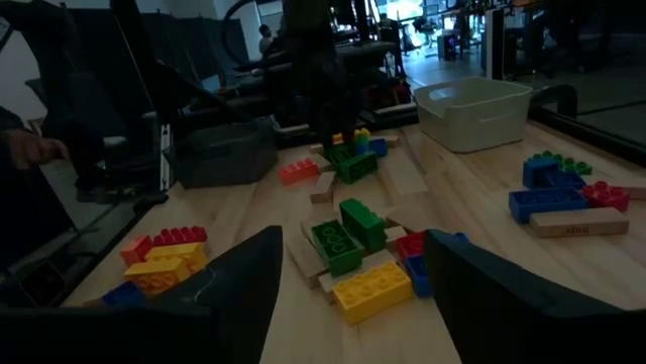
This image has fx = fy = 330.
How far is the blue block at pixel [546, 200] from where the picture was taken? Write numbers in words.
thirty-four centimetres
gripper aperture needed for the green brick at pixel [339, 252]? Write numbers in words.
three centimetres
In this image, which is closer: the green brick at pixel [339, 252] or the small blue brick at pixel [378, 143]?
the green brick
